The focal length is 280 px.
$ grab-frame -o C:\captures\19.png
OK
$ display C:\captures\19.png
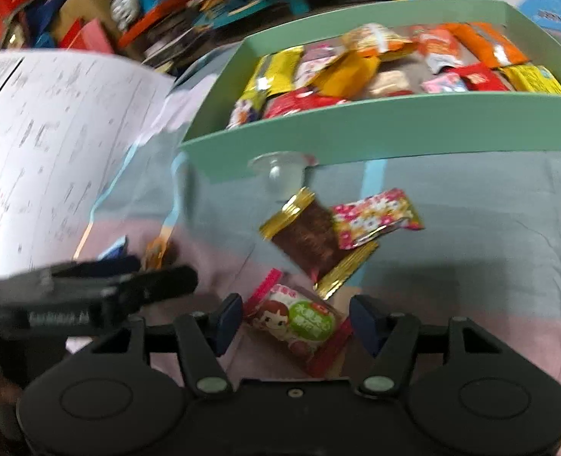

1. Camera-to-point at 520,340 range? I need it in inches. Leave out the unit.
4.3
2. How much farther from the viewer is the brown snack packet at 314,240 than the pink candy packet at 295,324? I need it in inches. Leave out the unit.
1.0
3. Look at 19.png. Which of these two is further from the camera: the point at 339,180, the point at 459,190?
point at 339,180
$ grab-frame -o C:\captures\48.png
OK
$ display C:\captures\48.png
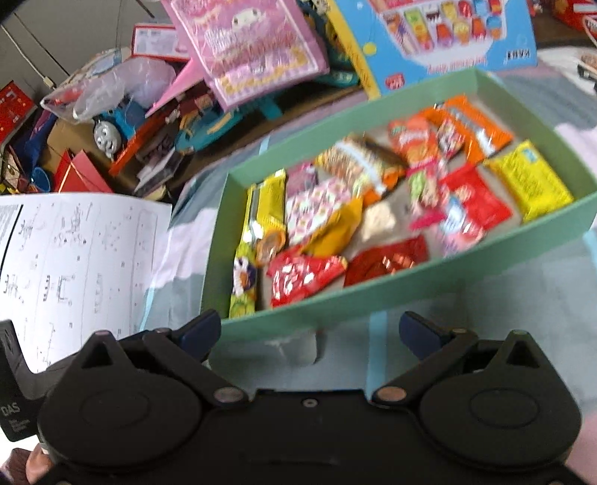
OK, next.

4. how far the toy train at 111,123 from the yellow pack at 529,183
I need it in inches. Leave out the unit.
31.9
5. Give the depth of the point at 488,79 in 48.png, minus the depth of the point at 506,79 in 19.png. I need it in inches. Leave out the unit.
1.7
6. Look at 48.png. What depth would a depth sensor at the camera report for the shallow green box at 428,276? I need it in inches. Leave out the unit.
7.1
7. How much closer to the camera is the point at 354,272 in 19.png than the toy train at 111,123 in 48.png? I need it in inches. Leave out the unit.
13.5
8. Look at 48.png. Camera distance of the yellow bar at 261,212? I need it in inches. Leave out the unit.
13.6
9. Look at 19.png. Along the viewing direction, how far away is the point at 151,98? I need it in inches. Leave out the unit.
20.4
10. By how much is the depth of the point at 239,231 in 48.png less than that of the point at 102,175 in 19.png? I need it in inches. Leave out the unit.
2.7
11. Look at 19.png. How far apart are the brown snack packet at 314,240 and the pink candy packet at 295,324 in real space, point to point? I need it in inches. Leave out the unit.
2.3
